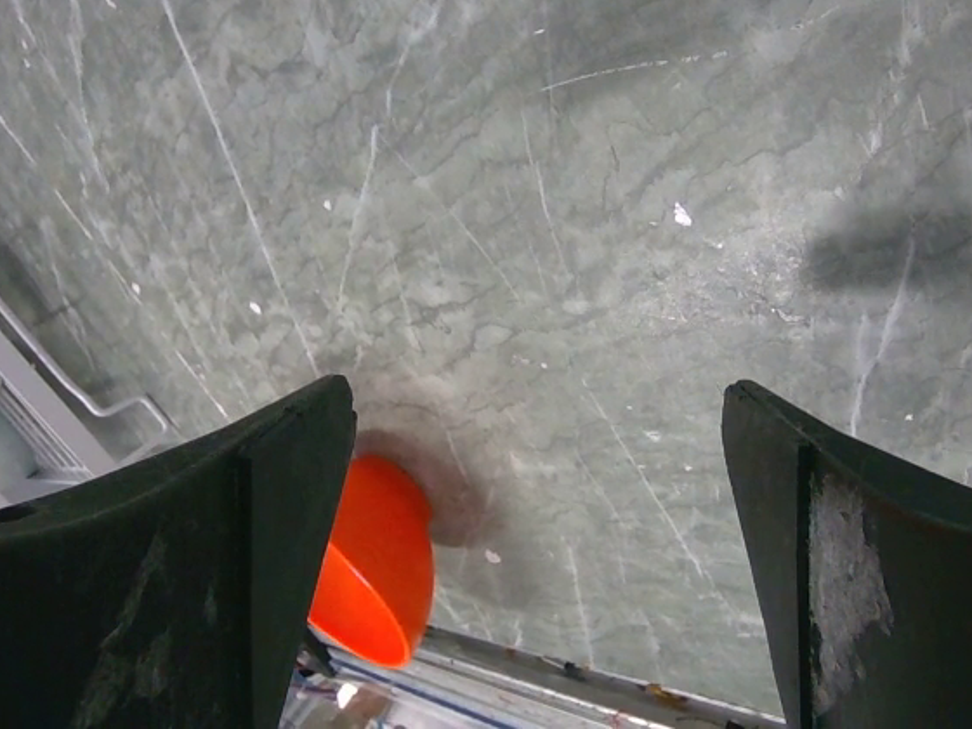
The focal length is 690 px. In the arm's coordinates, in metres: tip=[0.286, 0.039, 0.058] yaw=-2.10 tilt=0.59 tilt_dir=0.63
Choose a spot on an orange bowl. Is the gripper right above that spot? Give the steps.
Orange bowl: at (374, 591)
Where the gripper would land: (650, 273)
Gap right in the picture ≈ -0.074 m
Gap up in the picture ≈ -0.139 m
Picture right, in the arm's axes = (cos(yaw), sin(yaw)) = (cos(-2.10), sin(-2.10)) = (-0.505, -0.863)
Picture up, in the arm's axes = (-sin(yaw), cos(yaw)) = (0.863, -0.505)
Move = gap right × picture right + gap up × picture up = -0.074 × (-0.505, -0.863) + (-0.139) × (0.863, -0.505) = (-0.083, 0.134) m
Target = tip + move = (0.286, 0.039) + (-0.083, 0.134) = (0.203, 0.173) m
Length of the move = √((-0.083)² + 0.134²) = 0.158 m
Lined up (within 0.02 m)? 0.158 ≥ 0.02, so no
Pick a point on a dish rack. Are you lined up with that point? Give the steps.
Dish rack: at (32, 398)
Where the gripper would land: (650, 273)
Gap right in the picture ≈ -0.361 m
Gap up in the picture ≈ -0.188 m
Picture right, in the arm's axes = (cos(yaw), sin(yaw)) = (cos(-2.10), sin(-2.10)) = (-0.505, -0.863)
Picture up, in the arm's axes = (-sin(yaw), cos(yaw)) = (0.863, -0.505)
Move = gap right × picture right + gap up × picture up = -0.361 × (-0.505, -0.863) + (-0.188) × (0.863, -0.505) = (0.020, 0.406) m
Target = tip + move = (0.286, 0.039) + (0.020, 0.406) = (0.306, 0.445) m
Length of the move = √(0.020² + 0.406²) = 0.406 m
Lined up (within 0.02 m)? 0.406 ≥ 0.02, so no
